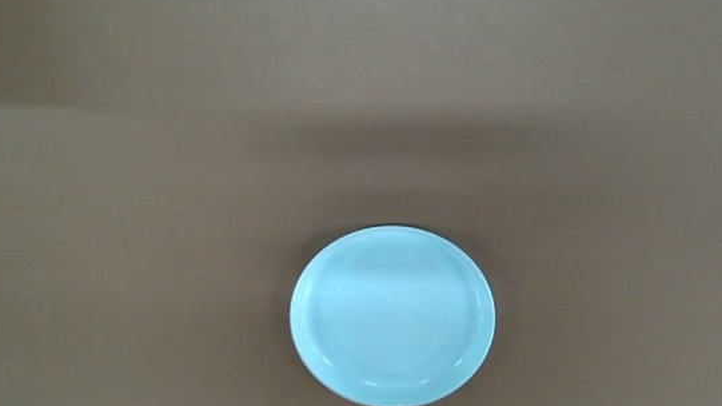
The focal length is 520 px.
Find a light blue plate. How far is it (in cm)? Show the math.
Pixel: (394, 315)
Edges: (290, 317), (494, 317)
Apparent span = 494 - 290 = 204 px
True span ≈ 18.8 cm
Depth = focal length · true span / apparent span = 520 · 18.8 / 204 = 47.9 cm
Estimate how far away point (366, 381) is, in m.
0.51
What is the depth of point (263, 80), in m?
0.42
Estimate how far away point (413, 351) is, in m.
0.49
